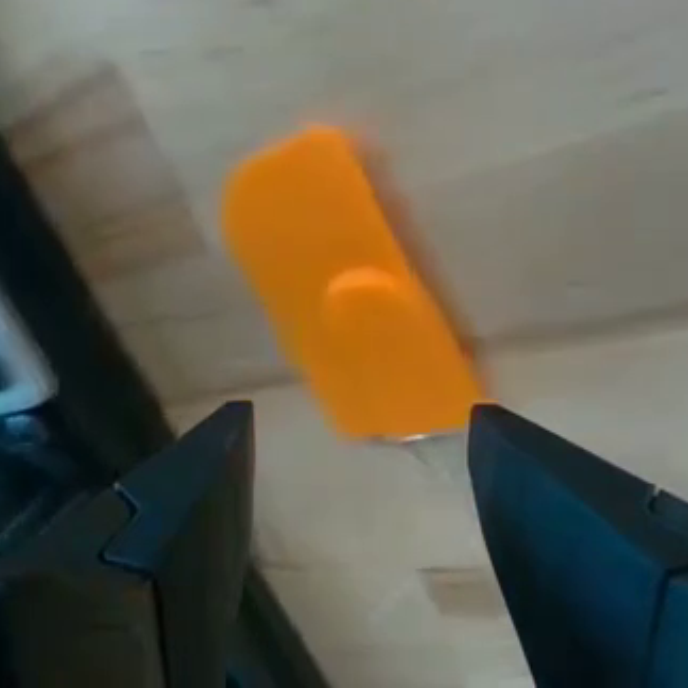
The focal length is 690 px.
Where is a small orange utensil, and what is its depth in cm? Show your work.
Position in the image: (346, 337)
Edge pixels: (266, 148), (422, 434)
Apparent size = √((422 - 266)² + (434 - 148)²) = 326 px
Actual size ≈ 6.0 cm
Depth = focal length · actual size / apparent size = 690 · 6.0 / 326 = 12.7 cm
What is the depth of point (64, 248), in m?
0.15
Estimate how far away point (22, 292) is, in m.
0.14
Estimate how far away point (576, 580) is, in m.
0.07
